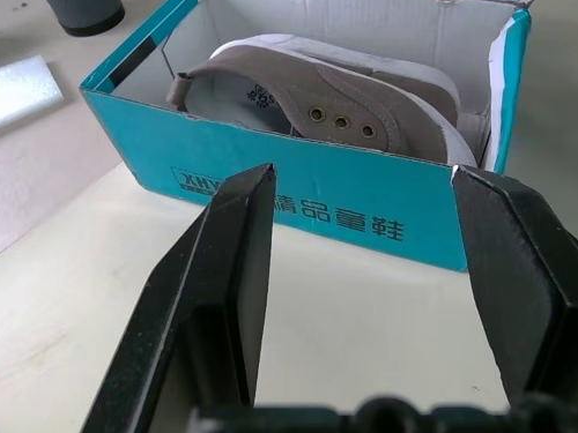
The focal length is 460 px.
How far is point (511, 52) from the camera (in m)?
0.225
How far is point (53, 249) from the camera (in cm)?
28.2
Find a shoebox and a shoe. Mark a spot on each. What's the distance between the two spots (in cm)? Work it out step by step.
Shoebox: pixel (375, 200), depth ~ 21.8 cm
Shoe: pixel (256, 87), depth ~ 25.1 cm
Offset in the image plane ~ 8.6 cm
Depth offset = 25.1 - 21.8 = 3.3 cm
Distance = sqrt(offset in the image plane**2 + depth offset**2) = sqrt(8.6**2 + 3.3**2) = 9.2 cm
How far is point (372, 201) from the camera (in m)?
0.220
